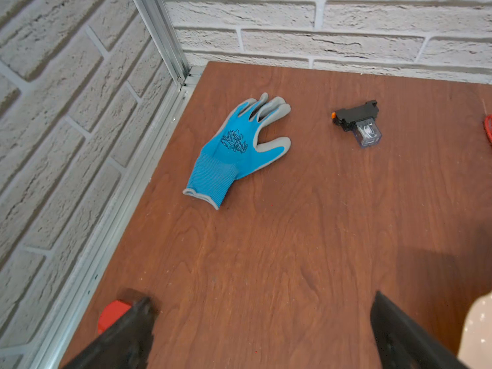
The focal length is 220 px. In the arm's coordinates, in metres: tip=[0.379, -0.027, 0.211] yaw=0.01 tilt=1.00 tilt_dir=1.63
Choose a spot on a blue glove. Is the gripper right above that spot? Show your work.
Blue glove: at (232, 156)
Spot straight below the gripper: (277, 310)
Gap right in the image ~ -0.066 m
Gap up in the image ~ 0.203 m
Image right, in the arm's axes = (cos(yaw), sin(yaw)) = (cos(0.01), sin(0.01)) = (1.000, 0.010)
Image up, in the arm's axes = (-sin(yaw), cos(yaw)) = (-0.010, 1.000)
Move = gap right * image right + gap up * image up = -0.066 * (1.000, 0.010) + 0.203 * (-0.010, 1.000) = (-0.068, 0.202) m
Target = tip + move = (0.379, -0.027) + (-0.068, 0.202) = (0.311, 0.175) m
Length of the move = sqrt((-0.068)**2 + 0.202**2) = 0.213 m
Lined up (within 0.02 m)? 0.213 >= 0.02, so no
